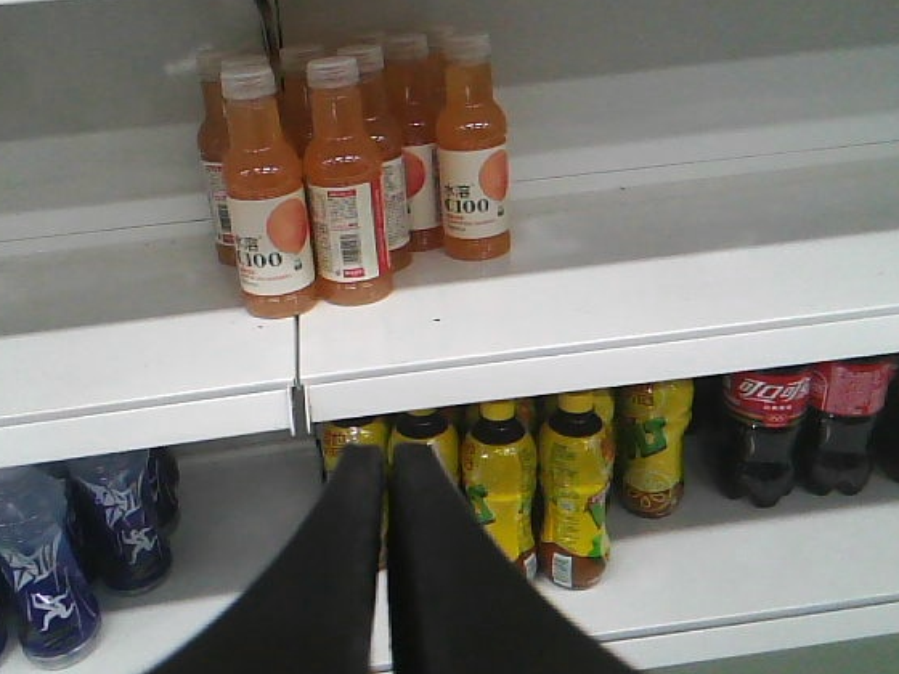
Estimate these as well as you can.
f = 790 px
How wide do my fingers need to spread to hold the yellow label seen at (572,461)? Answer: about 0.05m
